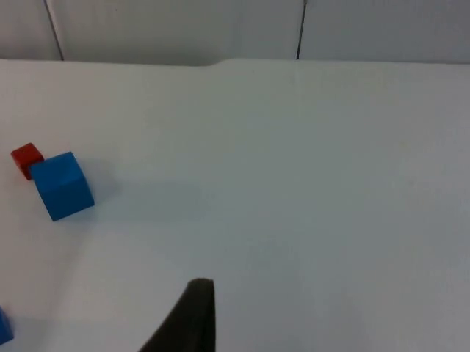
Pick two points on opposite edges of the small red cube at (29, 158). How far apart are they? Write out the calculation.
Real span ≈ 3.0 cm
Edges: (18, 167), (39, 152)
Apparent span = sqrt((39 - 18)^2 + (167 - 152)^2) = 26 px
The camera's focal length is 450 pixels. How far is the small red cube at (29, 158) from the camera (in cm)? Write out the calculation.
Distance = focal length * real span / apparent span = 450 * 3.0 / 26 = 51.9 cm
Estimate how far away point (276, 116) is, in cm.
65.1
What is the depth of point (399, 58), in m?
0.77
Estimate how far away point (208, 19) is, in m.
0.72
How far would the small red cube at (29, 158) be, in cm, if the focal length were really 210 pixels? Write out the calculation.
Distance = focal length * real span / apparent span = 210 * 3.0 / 26 = 24.2 cm
